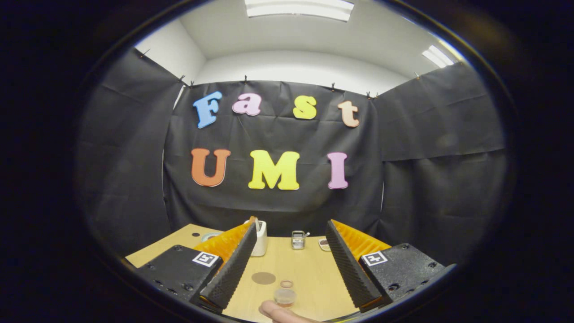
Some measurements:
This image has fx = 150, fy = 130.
### Which of the two, point <358, 222> or the wooden worktop at <309, 269>, is further from the camera?
a) point <358, 222>
b) the wooden worktop at <309, 269>
a

### depth from camera for point <281, 75>
a) 23.9 inches
b) 44.6 inches
b

### Give an estimate of the distance between point <381, 115> and the wooden worktop at <309, 269>.
a) 56.8 inches
b) 113.2 inches
a

### Distance from point <195, 105> to point <281, 75>?
a) 33.5 inches
b) 16.2 inches
a

